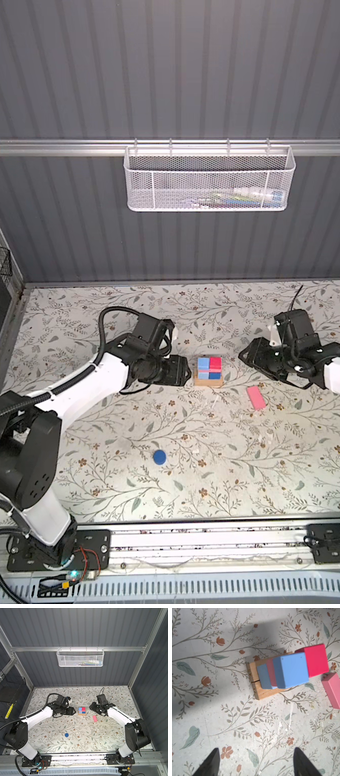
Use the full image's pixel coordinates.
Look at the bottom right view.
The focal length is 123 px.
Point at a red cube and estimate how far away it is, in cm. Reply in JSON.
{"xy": [316, 660], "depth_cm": 12.9}
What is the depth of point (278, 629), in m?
0.200
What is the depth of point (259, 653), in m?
0.187
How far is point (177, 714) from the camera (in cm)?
14.6
